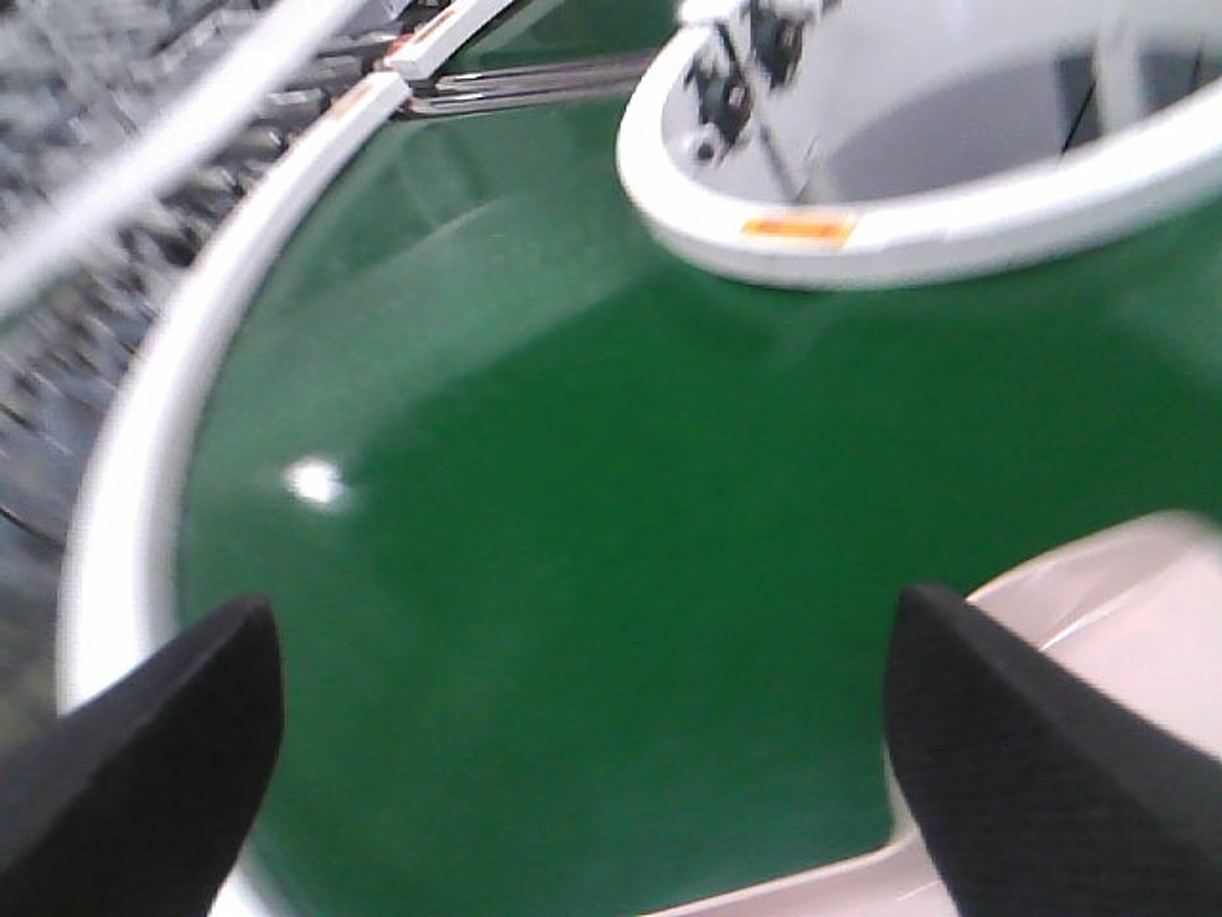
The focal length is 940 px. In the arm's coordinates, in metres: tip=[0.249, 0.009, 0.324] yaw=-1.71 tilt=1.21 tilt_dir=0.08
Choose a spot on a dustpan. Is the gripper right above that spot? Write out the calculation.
Dustpan: pixel (1125, 593)
Where the gripper would land: below the image
Gap right in the image ≈ 0.089 m
Gap up in the image ≈ 0.163 m
Image right, in the arm's axes = (cos(yaw), sin(yaw)) = (cos(-1.71), sin(-1.71)) = (-0.139, -0.990)
Image up, in the arm's axes = (-sin(yaw), cos(yaw)) = (0.990, -0.139)
Move = gap right * image right + gap up * image up = 0.089 * (-0.139, -0.990) + 0.163 * (0.990, -0.139) = (0.149, -0.111) m
New position = tip + move = (0.249, 0.009) + (0.149, -0.111) = (0.398, -0.102) m
Length of the move = sqrt(0.149^2 + (-0.111)^2) = 0.186 m
Lined up (within 0.02 m)? 0.186 >= 0.02, so no
